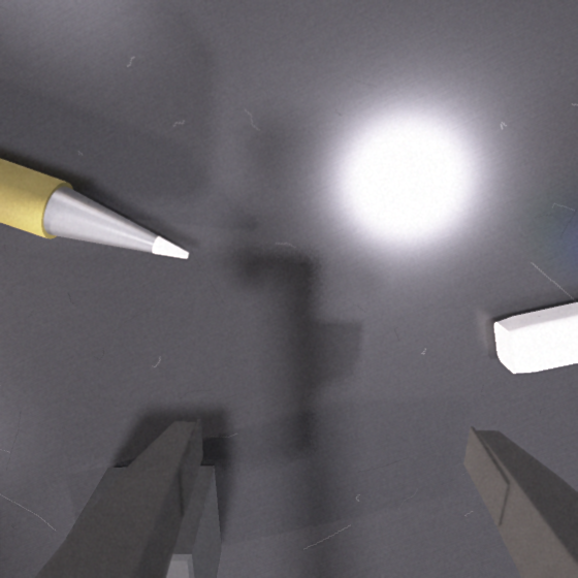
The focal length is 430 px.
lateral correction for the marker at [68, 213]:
Left
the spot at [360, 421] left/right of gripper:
Right
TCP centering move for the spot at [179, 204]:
Left 4.5 cm, then up 4.1 cm
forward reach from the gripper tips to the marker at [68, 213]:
4.7 cm
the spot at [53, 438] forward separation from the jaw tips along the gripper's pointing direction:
6.0 cm
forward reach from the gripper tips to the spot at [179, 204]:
6.2 cm
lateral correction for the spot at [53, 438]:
Left
